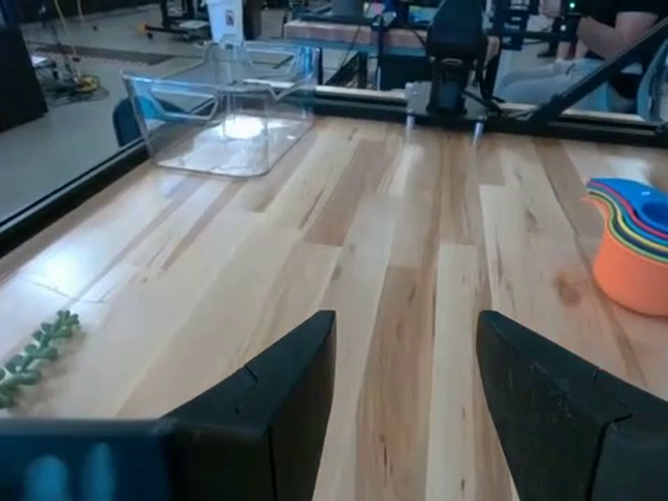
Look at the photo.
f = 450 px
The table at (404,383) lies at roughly 28 cm from the camera.
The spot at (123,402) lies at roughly 28 cm from the camera.
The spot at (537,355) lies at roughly 8 cm from the camera.
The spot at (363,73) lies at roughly 189 cm from the camera.
